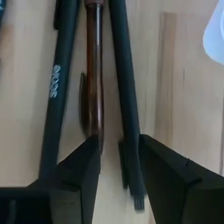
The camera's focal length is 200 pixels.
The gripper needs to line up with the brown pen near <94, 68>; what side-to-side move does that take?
0.6 inches left
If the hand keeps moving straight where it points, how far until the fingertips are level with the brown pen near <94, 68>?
1.0 inches
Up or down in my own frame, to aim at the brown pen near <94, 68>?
Up
